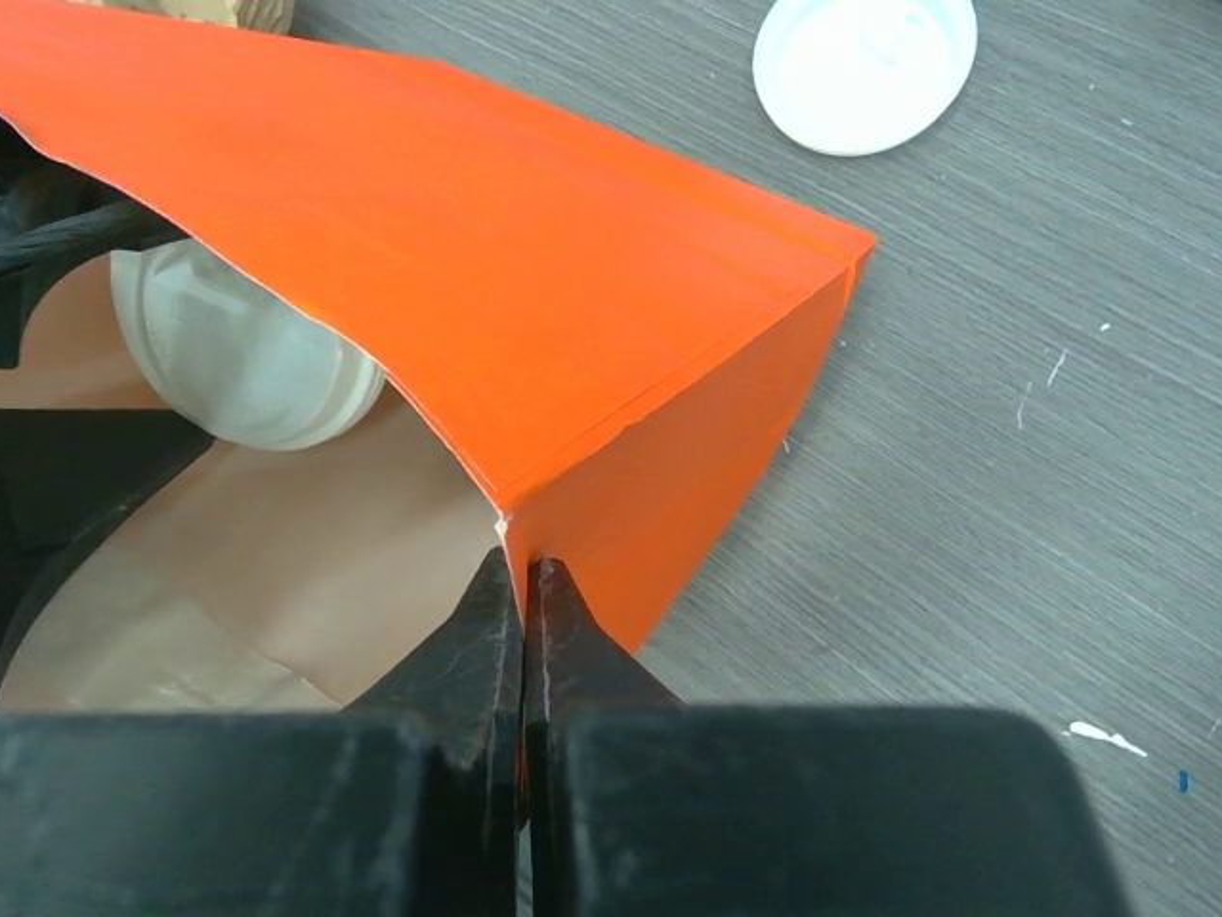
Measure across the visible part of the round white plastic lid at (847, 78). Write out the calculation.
True size ≈ 9.0 cm
Edge pixels: (755, 78), (967, 78)
Apparent size = 967 − 755 = 212 px
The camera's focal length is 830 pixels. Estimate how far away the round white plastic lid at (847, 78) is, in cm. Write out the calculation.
Distance from the camera = focal length × true size / apparent size = 830 × 9.0 / 212 = 35.2 cm
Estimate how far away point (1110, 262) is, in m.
0.341
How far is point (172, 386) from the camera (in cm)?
25.1
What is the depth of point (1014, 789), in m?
0.032
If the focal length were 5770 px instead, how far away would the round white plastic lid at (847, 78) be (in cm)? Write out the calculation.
Distance from the camera = focal length × true size / apparent size = 5770 × 9.0 / 212 = 245.0 cm
